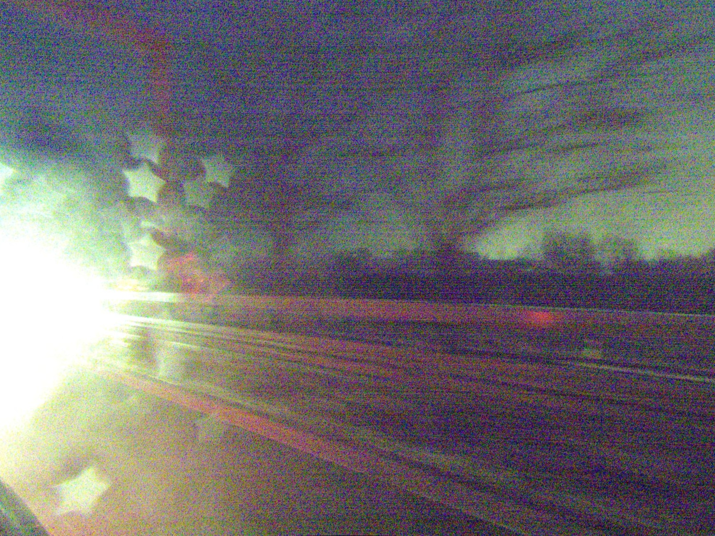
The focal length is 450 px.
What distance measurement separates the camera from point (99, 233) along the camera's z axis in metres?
21.0

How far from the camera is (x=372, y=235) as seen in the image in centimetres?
1364

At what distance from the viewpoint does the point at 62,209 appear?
2137 cm

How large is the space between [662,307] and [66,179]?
919 inches

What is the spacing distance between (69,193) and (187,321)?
16.9 m

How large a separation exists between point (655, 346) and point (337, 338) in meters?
19.7

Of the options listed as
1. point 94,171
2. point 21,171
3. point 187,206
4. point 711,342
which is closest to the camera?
point 711,342

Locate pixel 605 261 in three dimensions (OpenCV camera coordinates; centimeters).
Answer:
(693, -17, 1259)

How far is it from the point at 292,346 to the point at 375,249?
11.7 metres

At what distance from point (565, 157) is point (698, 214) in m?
5.22

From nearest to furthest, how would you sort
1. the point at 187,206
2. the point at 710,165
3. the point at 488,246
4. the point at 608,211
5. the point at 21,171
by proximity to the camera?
the point at 710,165
the point at 488,246
the point at 608,211
the point at 187,206
the point at 21,171

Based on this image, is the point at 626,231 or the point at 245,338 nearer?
the point at 626,231

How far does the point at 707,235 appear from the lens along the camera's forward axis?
1018 cm

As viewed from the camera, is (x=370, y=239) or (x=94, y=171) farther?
(x=94, y=171)

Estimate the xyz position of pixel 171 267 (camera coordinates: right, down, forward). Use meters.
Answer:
(-4.23, -0.01, 10.05)

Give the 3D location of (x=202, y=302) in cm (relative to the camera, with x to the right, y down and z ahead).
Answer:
(-237, 51, 676)

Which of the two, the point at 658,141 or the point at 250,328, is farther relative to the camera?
the point at 250,328

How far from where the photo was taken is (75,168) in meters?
20.6

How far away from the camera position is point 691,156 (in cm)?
741

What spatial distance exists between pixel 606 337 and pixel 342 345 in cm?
1888

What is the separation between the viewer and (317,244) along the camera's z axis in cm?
220

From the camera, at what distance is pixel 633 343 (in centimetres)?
317

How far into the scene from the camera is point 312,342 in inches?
898
